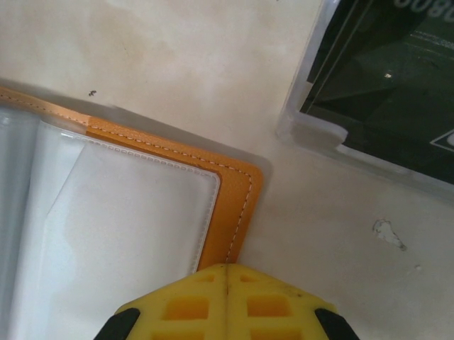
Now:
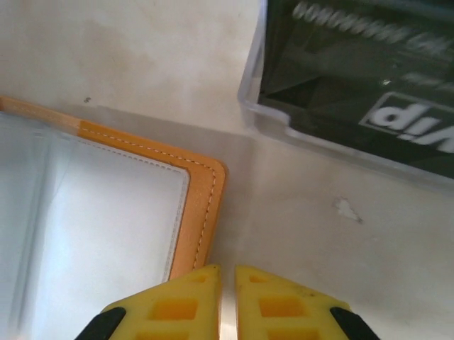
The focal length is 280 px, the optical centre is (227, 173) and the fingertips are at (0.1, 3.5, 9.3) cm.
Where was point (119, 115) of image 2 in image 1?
[129, 114]
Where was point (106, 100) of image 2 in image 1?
[115, 94]
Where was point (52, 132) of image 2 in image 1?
[51, 129]
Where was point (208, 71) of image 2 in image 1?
[236, 66]
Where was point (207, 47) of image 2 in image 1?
[237, 37]
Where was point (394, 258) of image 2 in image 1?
[438, 290]
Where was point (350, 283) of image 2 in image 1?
[384, 314]
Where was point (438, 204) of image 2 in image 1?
out of view
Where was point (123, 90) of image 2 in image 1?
[134, 83]
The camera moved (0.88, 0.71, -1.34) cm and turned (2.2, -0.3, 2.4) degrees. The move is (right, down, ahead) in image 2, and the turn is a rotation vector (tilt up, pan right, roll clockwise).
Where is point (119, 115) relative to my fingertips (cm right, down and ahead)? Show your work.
Match in image 1: (129, 114)
Lens distortion: small
Corrected for the turn = (129, 114) rotated by (-2.2, 0.3, -2.4) degrees = (129, 129)
Shift in y = 129 - 115 = 14 px
Pixels from centre = 129 - 173 = -44 px
Depth = (focal length * move down - pixels from centre * move ahead) / shift = (280 * 0.71 - (-44) * (-1.34)) / 14 = (198.8 - 58.96) / 14 = 139.84 / 14 = 10.0 cm
Right of the camera = (x - centre x) * depth / focal length = (119 - 227) * 10.0 / 280 = -3.9 cm
Down from the camera = (y - centre y) * depth / focal length = (115 - 173) * 10.0 / 280 = -2.1 cm
From the fingertips = (right, down, depth) - fingertips = (-3.9, -2.1, 10.0) - (0.1, 3.5, 9.3) = (-4.0, -5.6, 0.7) cm
Would the fingertips close on that exact spot? no
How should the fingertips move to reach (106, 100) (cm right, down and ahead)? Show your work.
Match in image 1: (115, 94)
Lens distortion: small
Corrected for the turn = (115, 94) rotated by (-2.2, 0.3, -2.4) degrees = (115, 110)
Shift in y = 110 - 100 = 10 px
Pixels from centre = 110 - 173 = -63 px
Depth = (focal length * move down - pixels from centre * move ahead) / shift = (280 * 0.71 - (-63) * (-1.34)) / 10 = (198.8 - 84.42) / 10 = 114.38 / 10 = 11.4 cm
Right of the camera = (x - centre x) * depth / focal length = (106 - 227) * 11.4 / 280 = -4.9 cm
Down from the camera = (y - centre y) * depth / focal length = (100 - 173) * 11.4 / 280 = -3.0 cm
From the fingertips = (right, down, depth) - fingertips = (-4.9, -3.0, 11.4) - (0.1, 3.5, 9.3) = (-5.0, -6.5, 2.1) cm
Would the fingertips close on that exact spot? no
